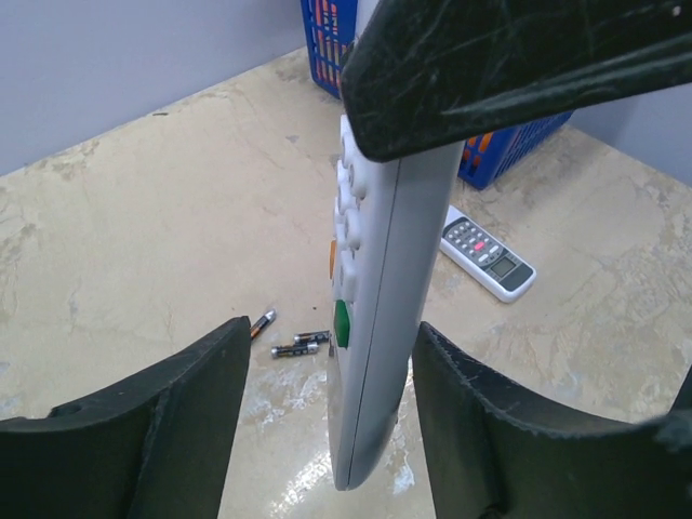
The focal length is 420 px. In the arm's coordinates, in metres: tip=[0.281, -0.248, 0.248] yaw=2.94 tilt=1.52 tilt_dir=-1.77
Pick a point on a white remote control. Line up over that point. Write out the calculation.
White remote control: pixel (390, 208)
Going straight down, the gripper lands at: (331, 481)
Offset right in the image ≈ 0.012 m
Offset up in the image ≈ -0.020 m, after correcting for the viewing angle (in raw pixels, the point is above the landing spot)
Image right, in the arm's axes = (cos(yaw), sin(yaw)) = (cos(2.94), sin(2.94)) = (-0.980, 0.200)
Image up, in the arm's axes = (-sin(yaw), cos(yaw)) = (-0.200, -0.980)
Move = offset right × image right + offset up × image up = 0.012 × (-0.980, 0.200) + (-0.020) × (-0.200, -0.980) = (-0.008, 0.022) m
Goal = tip + move = (0.281, -0.248) + (-0.008, 0.022) = (0.273, -0.226) m
Distance to move = √((-0.008)² + 0.022²) = 0.023 m
Lined up to begin with (within 0.02 m)? 0.023 ≥ 0.02, so no
